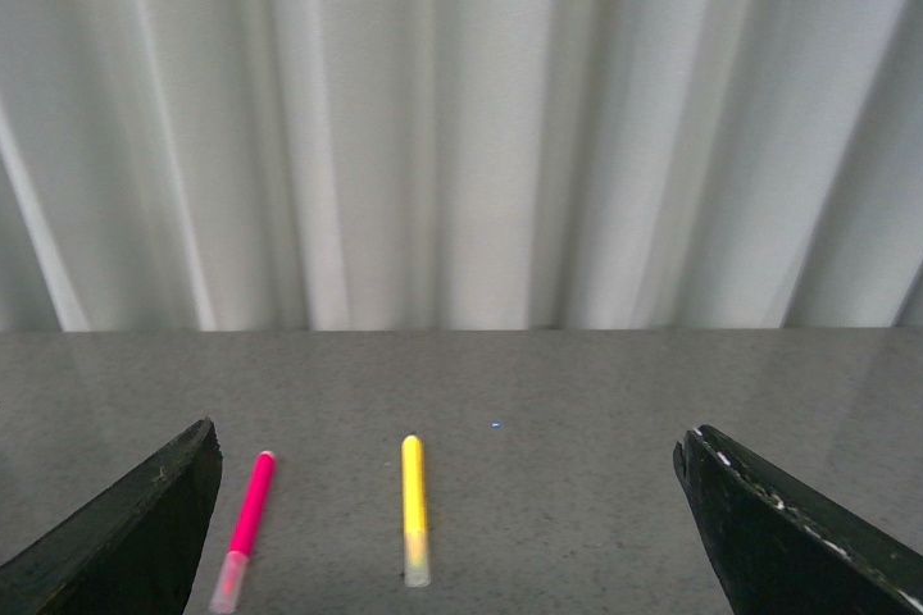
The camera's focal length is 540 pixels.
the pink pen camera range: 357mm
Own-frame vertical gripper shift toward the pink pen: down
the pink pen offset left or right of the fingertips: 124mm left
